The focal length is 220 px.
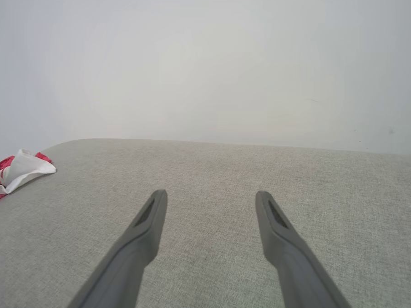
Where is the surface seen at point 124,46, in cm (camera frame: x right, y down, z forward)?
(-20.4, -27.1, 57.5)

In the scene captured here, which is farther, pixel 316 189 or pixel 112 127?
pixel 112 127

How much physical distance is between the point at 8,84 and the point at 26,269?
0.90m

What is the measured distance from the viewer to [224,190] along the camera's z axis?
9.92 inches

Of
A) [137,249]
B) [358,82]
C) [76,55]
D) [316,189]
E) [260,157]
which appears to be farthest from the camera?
[76,55]

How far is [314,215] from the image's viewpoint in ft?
0.65

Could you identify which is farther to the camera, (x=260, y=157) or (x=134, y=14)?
(x=134, y=14)

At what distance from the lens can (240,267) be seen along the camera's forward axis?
6.60 inches

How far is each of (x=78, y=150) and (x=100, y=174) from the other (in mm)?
183

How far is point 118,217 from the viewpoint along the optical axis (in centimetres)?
24.2

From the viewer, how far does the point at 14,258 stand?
22.0cm

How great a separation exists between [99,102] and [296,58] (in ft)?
1.84

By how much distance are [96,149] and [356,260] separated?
0.46 meters

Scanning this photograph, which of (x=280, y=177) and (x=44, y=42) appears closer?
(x=280, y=177)

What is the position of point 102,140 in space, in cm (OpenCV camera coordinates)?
(-23.6, -3.2, 51.9)

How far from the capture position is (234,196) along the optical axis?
24.0 centimetres

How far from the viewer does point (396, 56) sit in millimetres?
377

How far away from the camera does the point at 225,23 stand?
1.517ft

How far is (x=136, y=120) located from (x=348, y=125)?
1.781 ft

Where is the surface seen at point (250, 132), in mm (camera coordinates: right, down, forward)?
(111, -54, 555)

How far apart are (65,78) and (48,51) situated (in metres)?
0.09

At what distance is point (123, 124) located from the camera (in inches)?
27.60

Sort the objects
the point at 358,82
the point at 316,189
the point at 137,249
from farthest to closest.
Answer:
the point at 358,82 > the point at 316,189 > the point at 137,249
